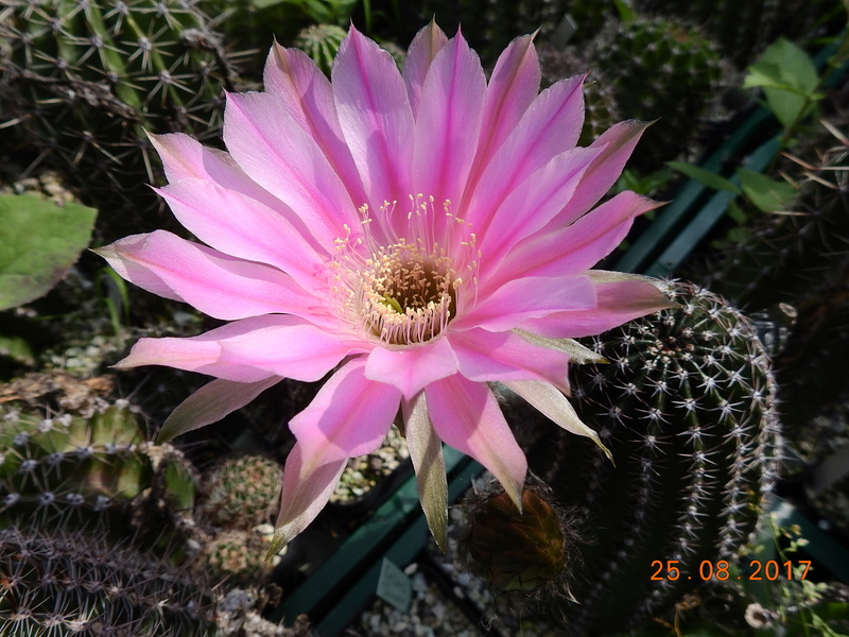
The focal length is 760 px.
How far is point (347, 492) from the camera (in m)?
0.226
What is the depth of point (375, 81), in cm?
15.0
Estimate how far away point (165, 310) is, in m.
0.243
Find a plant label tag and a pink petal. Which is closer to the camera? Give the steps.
Plant label tag: at (394, 586), depth ≈ 19.8 cm
Pink petal: at (247, 350), depth ≈ 12.7 cm
Compare the depths: 12.7 < 19.8
Answer: pink petal
